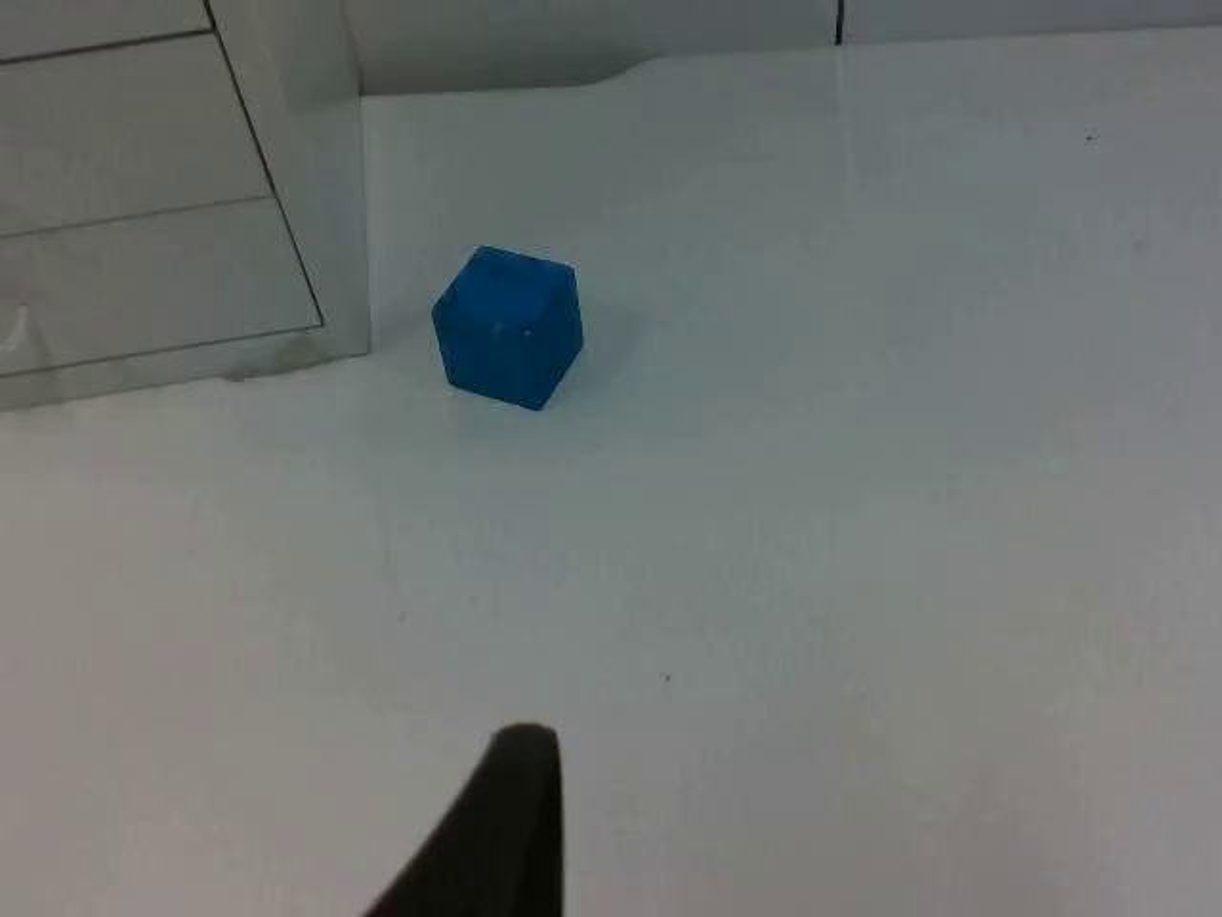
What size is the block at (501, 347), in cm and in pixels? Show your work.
Physical size ≈ 6.7 cm
Edges: (489, 397), (525, 255)
Size in pixels = √((525 - 489)² + (397 - 255)²) = 146 px
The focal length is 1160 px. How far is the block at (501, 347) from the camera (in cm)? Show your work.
Distance = focal length × physical size / size in pixels = 1160 × 6.7 / 146 = 53.2 cm
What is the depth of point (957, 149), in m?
0.642
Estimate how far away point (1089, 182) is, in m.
0.613
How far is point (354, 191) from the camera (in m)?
0.607
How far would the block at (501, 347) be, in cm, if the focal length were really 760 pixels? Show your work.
Distance = focal length × physical size / size in pixels = 760 × 6.7 / 146 = 34.9 cm
